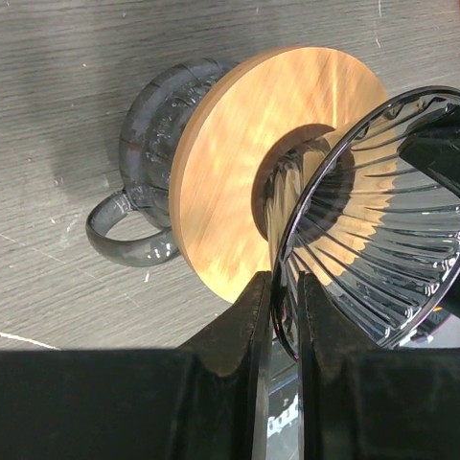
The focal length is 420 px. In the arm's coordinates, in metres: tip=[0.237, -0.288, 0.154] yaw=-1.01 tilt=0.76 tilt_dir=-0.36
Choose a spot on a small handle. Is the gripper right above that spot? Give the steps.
Small handle: pixel (149, 251)
Where the gripper would land: (233, 248)
Error right in the image ≈ -0.026 m
Error up in the image ≈ -0.005 m
Image right, in the arm's axes = (cos(yaw), sin(yaw)) = (cos(-1.01), sin(-1.01)) = (0.532, -0.847)
Image up, in the arm's axes = (-sin(yaw), cos(yaw)) = (0.847, 0.532)
Move = error right · image right + error up · image up = -0.026 · (0.532, -0.847) + (-0.005) · (0.847, 0.532) = (-0.018, 0.019) m
Goal = tip + move = (0.237, -0.288) + (-0.018, 0.019) = (0.219, -0.269) m
Distance to move = √((-0.018)² + 0.019²) = 0.026 m
Lined up (within 0.02 m)? 0.026 ≥ 0.02, so no
